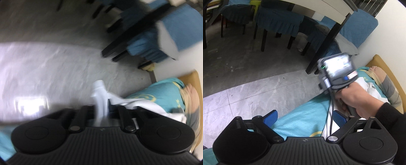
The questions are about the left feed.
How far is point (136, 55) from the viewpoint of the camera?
965 millimetres

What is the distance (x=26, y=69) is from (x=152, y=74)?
1148 millimetres

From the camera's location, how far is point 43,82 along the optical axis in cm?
40.2

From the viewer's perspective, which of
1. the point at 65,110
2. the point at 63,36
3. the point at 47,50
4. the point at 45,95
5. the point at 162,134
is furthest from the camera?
the point at 63,36

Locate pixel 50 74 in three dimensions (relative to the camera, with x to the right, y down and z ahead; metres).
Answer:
(-0.272, -0.027, 0.434)

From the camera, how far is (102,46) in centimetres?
70.5

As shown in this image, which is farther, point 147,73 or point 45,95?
point 147,73

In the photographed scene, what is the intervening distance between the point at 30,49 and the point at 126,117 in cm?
56.6

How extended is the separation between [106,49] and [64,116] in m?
0.63

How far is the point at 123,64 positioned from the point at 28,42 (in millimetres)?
727

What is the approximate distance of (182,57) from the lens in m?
0.69

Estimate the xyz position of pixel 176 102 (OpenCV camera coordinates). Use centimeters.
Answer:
(27.6, 8.6, 27.0)

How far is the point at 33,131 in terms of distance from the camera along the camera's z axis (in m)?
0.04

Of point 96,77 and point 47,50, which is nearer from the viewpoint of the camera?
point 47,50

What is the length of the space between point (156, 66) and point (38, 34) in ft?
3.71

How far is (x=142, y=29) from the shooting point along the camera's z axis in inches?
16.76

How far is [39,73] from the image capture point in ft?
1.31

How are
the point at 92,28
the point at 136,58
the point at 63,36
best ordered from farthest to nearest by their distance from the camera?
the point at 136,58 > the point at 92,28 > the point at 63,36

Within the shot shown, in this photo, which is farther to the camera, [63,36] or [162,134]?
[63,36]

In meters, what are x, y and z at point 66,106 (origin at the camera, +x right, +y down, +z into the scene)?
(-0.187, 0.136, 0.438)

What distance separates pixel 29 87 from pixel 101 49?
546mm

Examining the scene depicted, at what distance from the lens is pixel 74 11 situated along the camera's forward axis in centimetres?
64.5

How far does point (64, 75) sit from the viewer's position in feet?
1.57
